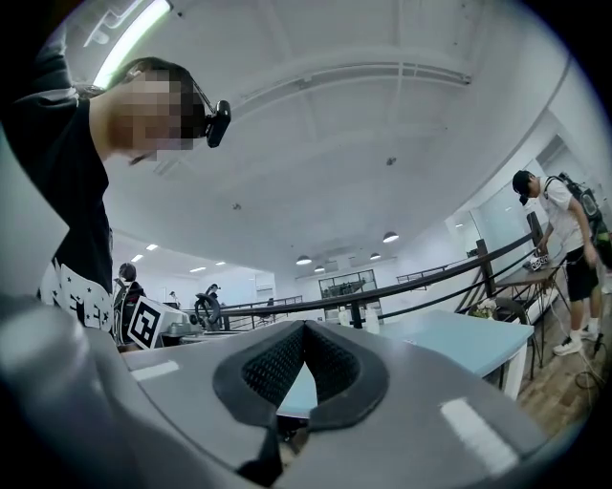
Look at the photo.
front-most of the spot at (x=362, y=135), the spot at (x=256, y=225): spot at (x=362, y=135)
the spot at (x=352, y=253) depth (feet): 23.3
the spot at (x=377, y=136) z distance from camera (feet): 7.5
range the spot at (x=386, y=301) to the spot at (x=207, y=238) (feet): 28.2
